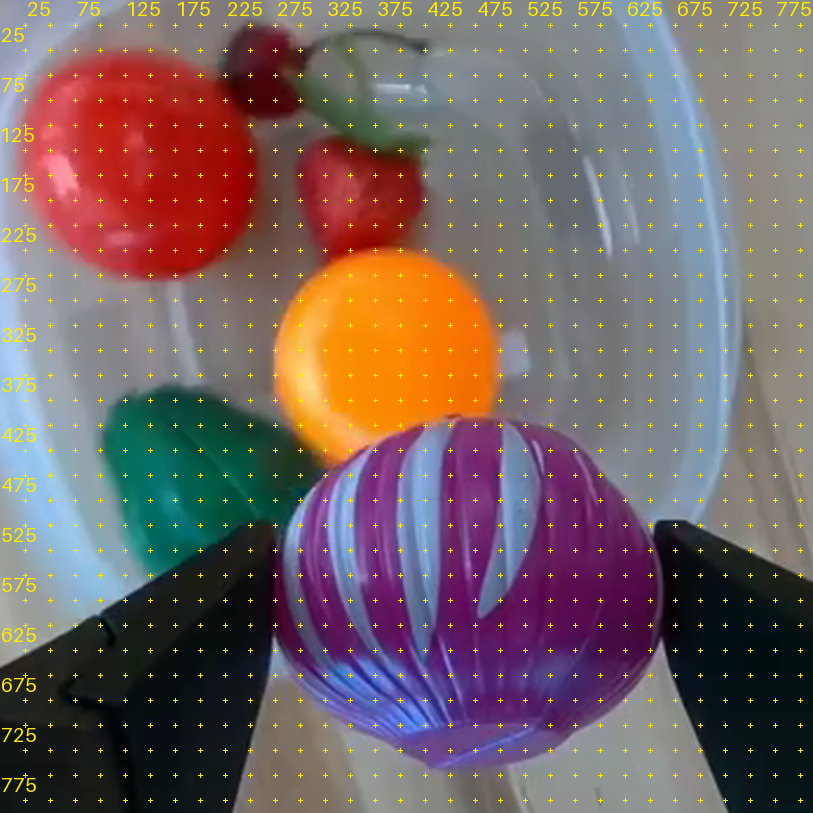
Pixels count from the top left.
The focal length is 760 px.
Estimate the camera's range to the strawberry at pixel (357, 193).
Around 18.7 centimetres.

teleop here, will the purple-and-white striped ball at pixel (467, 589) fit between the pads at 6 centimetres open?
Yes

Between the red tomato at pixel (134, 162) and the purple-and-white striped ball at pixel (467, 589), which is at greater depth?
The red tomato is deeper.

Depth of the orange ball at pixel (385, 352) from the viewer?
16.7 centimetres or so.

